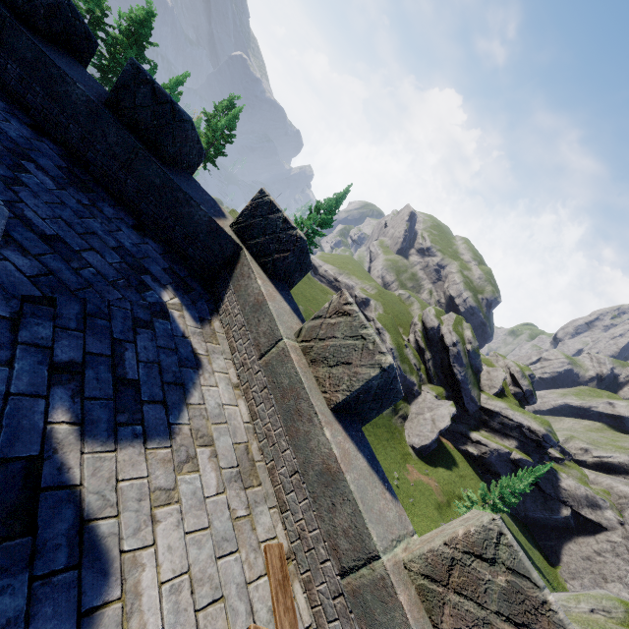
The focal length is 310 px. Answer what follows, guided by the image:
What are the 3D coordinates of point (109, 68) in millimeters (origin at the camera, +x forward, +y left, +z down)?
(33875, 22072, -26518)

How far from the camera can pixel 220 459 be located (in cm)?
364

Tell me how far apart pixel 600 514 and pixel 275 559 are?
66.9 m

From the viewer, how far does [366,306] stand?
62.6m

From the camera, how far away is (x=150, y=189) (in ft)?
18.3

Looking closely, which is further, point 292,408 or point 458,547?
point 292,408

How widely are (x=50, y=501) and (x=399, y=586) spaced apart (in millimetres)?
2968

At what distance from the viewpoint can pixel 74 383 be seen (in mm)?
3016

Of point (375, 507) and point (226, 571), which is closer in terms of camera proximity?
point (226, 571)

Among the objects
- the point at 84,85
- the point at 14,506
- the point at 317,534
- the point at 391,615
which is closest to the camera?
the point at 14,506

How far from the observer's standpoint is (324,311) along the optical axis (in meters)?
4.57

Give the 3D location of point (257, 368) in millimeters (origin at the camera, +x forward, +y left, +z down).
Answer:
(4641, 848, 790)

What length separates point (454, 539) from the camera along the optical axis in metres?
2.90

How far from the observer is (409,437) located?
48.2 meters

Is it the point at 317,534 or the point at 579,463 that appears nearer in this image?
the point at 317,534

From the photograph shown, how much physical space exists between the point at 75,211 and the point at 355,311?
438 cm

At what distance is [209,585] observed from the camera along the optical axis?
8.87 feet

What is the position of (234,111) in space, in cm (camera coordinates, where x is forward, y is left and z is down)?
(3897, 992, -2515)

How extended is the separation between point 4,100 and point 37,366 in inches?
211

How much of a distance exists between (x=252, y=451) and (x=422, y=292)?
80.6 m

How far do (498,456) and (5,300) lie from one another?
198ft

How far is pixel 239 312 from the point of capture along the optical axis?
5.27 meters

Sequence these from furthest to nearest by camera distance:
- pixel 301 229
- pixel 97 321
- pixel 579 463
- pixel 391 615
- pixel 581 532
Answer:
pixel 579 463 > pixel 581 532 > pixel 301 229 > pixel 97 321 > pixel 391 615
